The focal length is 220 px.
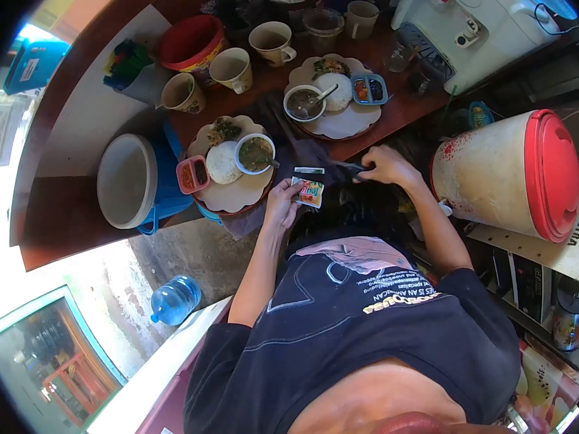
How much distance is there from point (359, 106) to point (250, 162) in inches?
11.61

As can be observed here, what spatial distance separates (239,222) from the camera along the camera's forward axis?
55.0 centimetres

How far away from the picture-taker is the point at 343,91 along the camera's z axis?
1.454 feet

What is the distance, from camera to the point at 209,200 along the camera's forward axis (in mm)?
537

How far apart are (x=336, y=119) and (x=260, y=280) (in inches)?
15.57

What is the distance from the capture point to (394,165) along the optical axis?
358 millimetres

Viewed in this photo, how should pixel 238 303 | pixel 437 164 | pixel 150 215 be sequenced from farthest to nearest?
1. pixel 150 215
2. pixel 437 164
3. pixel 238 303

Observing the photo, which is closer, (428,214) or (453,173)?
(428,214)

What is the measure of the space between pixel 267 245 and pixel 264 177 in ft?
0.572

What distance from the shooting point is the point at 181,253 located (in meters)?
1.545

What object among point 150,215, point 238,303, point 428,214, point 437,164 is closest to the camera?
point 428,214

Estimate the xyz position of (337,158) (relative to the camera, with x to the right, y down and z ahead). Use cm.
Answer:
(11.1, -13.6, 50.0)

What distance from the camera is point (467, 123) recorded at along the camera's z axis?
0.440 meters

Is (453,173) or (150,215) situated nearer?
(453,173)

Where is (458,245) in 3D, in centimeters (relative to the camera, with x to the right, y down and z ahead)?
(30.1, 5.0, 31.2)

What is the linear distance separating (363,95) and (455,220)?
49.0 centimetres

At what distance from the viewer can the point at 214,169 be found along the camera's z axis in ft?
1.625

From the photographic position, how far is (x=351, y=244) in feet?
1.250

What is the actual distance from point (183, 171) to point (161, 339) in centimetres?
143.8

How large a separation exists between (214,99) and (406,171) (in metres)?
0.521

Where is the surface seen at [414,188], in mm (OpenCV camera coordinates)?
(216, -52, 340)

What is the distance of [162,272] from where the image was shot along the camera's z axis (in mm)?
1540
